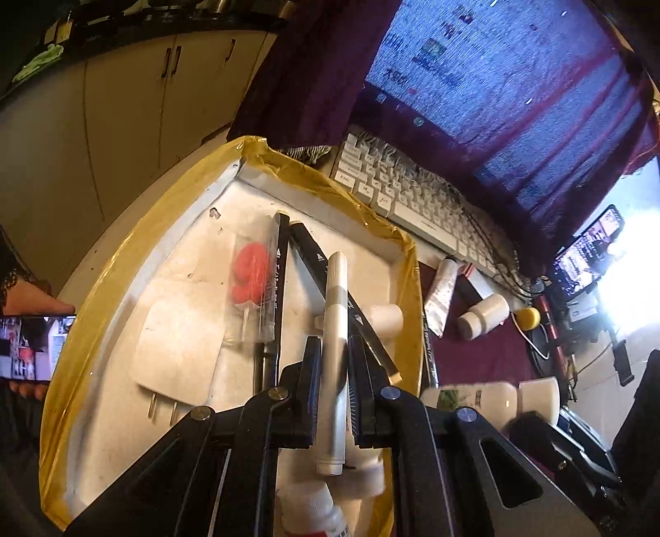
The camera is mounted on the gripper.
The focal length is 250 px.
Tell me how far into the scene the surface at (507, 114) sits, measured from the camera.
From the lens, the surface at (507, 114) is about 210 mm away.

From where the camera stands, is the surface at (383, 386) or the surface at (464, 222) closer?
Weighing the surface at (383, 386) against the surface at (464, 222) for camera distance, the nearer is the surface at (383, 386).

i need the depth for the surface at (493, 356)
The camera depth at the surface at (493, 356) is 268 mm.

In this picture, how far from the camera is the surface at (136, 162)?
The surface at (136, 162) has a depth from the camera of 645 mm.

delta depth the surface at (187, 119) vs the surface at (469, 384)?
Taking the surface at (469, 384) as the reference, the surface at (187, 119) is farther away by 559 mm.

